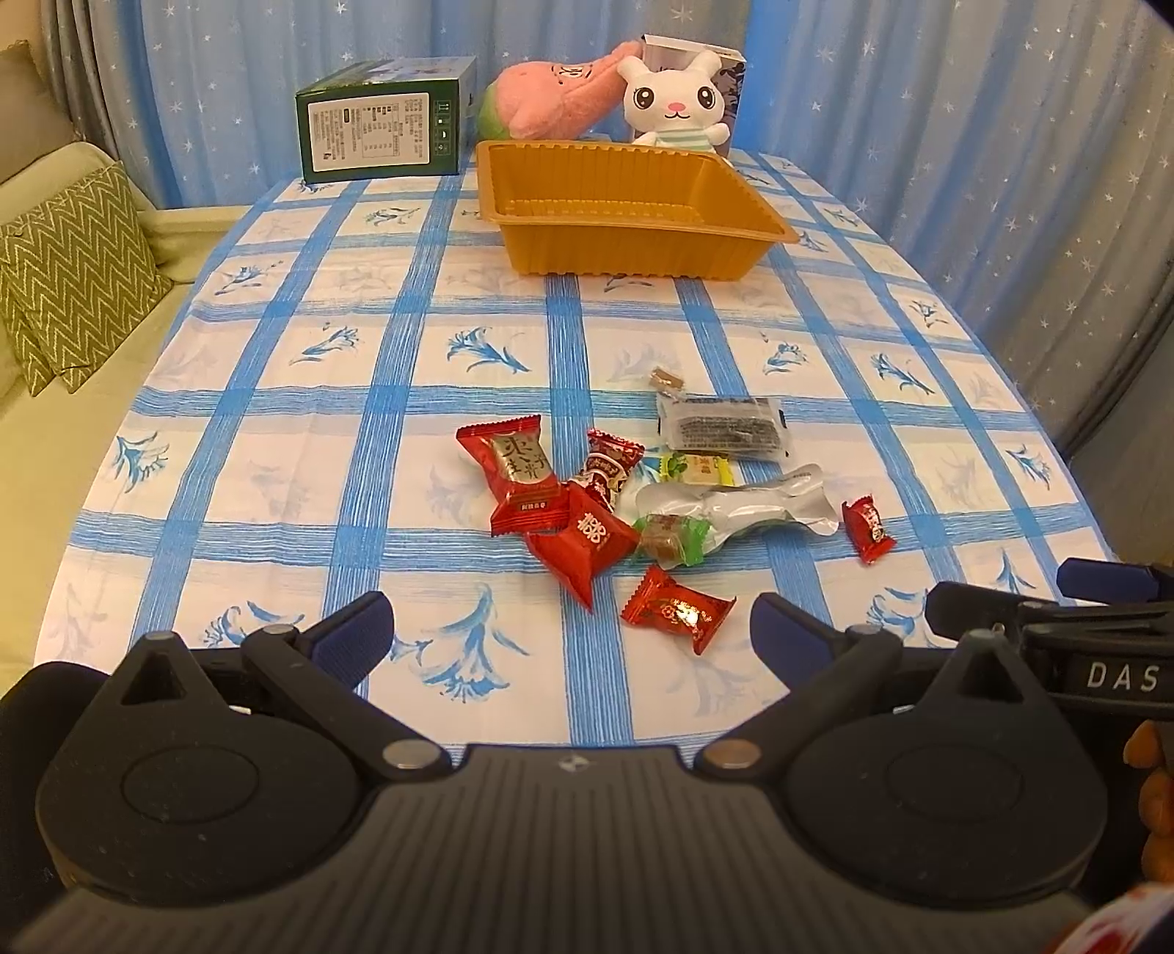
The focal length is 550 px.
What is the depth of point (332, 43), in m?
0.718
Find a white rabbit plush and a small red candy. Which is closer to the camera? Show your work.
White rabbit plush: at (674, 107), depth ≈ 52.9 cm
Small red candy: at (662, 604), depth ≈ 25.1 cm
Compare the depths: 25.1 < 52.9
Closer to the camera: small red candy
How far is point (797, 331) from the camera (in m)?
0.436
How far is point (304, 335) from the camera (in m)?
0.374
